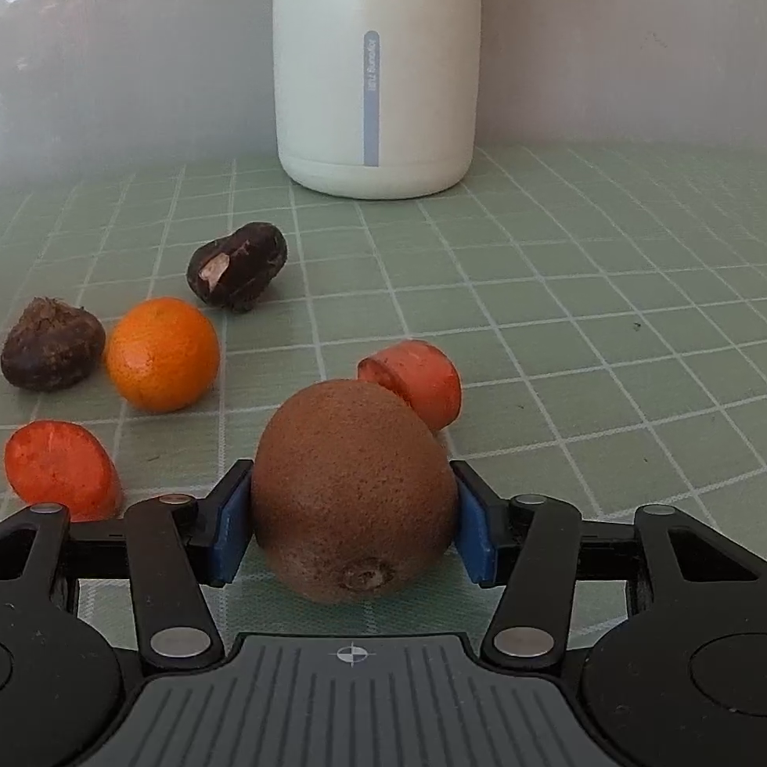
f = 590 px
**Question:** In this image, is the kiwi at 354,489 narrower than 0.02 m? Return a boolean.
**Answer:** False

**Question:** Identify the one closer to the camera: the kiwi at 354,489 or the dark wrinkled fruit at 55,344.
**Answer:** kiwi

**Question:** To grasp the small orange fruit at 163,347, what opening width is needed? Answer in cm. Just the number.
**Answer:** 3.7

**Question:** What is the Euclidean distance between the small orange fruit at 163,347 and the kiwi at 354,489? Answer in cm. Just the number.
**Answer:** 9.1

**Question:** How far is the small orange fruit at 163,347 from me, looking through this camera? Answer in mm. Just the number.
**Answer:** 174

